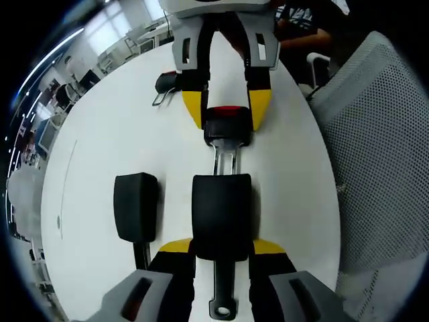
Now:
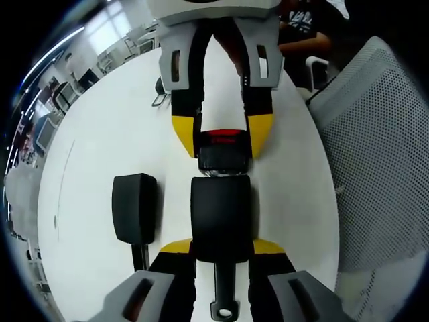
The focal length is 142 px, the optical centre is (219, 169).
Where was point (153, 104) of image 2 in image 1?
[153, 104]
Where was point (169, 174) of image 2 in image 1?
[170, 171]
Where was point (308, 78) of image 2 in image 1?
[309, 74]
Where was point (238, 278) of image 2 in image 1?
[237, 277]
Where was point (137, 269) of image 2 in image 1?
[137, 267]
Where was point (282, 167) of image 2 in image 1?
[283, 165]
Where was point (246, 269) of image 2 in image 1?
[246, 269]
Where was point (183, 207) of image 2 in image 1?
[183, 206]
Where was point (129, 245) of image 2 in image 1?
[131, 243]
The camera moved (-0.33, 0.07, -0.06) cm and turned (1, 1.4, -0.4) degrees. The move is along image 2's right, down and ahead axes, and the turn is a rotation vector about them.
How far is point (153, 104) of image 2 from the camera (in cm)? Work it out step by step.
In image 1: (153, 104)
Lens distortion: too large to triangulate
Depth by eye ~ 19.0 cm
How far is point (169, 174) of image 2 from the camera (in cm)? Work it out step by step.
In image 1: (170, 171)
Lens distortion: small
With the camera's turn undone = (170, 171) rotated by (-1, -1.4, 0.4) degrees = (166, 173)
Shift in x = 166 - 169 = -3 px, too small to triangulate
Depth by eye ~ 15.3 cm
